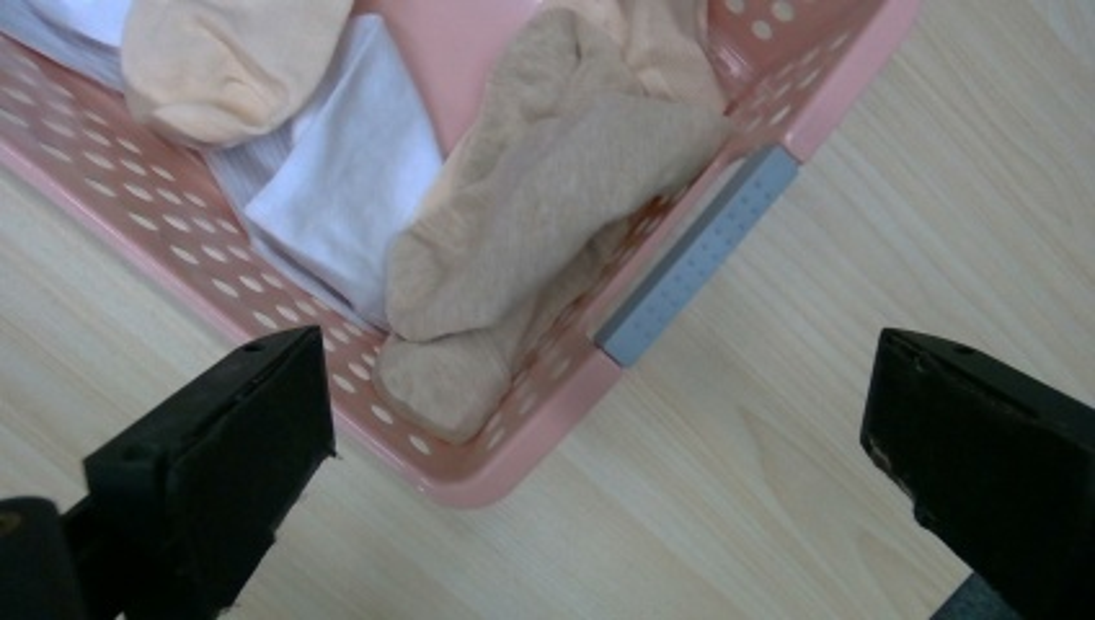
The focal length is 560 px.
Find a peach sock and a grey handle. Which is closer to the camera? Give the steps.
Peach sock: pixel (220, 50), depth ≈ 20.1 cm
Grey handle: pixel (698, 259), depth ≈ 16.2 cm
Compare the depths: 16.2 < 20.1
Closer to the camera: grey handle
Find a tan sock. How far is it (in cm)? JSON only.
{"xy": [556, 195], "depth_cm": 19.1}
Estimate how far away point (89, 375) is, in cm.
23.2
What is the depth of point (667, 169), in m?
0.192
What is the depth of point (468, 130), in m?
0.229
